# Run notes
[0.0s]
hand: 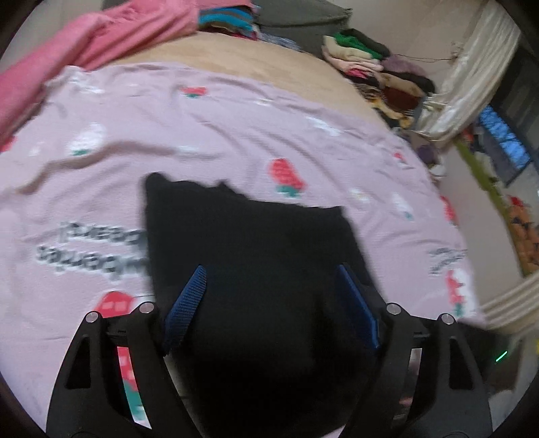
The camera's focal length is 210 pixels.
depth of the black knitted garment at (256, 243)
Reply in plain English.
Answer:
It's about 18.3 cm away.
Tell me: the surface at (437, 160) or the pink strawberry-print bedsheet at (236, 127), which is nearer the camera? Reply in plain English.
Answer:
The pink strawberry-print bedsheet at (236, 127) is closer to the camera.
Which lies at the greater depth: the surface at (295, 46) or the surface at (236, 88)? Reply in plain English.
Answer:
The surface at (295, 46) is further.
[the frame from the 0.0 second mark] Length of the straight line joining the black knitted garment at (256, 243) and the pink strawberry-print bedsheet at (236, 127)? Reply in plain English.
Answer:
Approximately 21.5 cm.
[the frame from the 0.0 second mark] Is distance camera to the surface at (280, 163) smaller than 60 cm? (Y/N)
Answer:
Y
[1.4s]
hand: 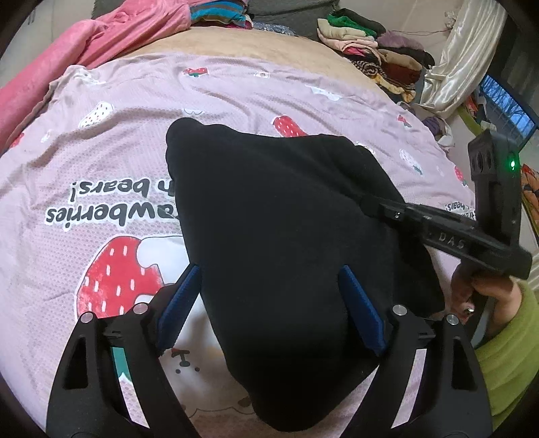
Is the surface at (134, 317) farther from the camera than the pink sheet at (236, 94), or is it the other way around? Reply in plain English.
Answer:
The more distant is the pink sheet at (236, 94).
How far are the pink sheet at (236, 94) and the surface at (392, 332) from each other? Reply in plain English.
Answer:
About 36.4 cm apart.
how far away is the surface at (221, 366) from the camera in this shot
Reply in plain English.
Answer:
Around 11.5 cm.
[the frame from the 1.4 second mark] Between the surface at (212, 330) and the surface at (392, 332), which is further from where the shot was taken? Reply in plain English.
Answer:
The surface at (212, 330) is farther.
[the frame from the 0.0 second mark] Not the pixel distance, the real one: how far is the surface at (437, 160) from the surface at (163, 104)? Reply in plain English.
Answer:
Around 173.6 cm.
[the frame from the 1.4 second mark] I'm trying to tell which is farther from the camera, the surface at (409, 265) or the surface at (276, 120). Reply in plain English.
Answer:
It would be the surface at (276, 120).
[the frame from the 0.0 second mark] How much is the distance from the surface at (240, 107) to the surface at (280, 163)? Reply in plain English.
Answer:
It's about 16.2 cm.
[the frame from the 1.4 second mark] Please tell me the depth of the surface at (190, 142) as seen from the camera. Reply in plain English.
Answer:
The camera is 16.5 cm from the surface at (190, 142).
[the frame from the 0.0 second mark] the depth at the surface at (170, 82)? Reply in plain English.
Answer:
33.2 cm from the camera.
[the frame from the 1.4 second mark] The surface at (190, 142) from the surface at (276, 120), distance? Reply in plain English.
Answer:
Best guess: 16.5 cm.
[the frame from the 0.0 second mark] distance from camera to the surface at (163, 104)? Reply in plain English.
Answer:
Around 28.2 cm.
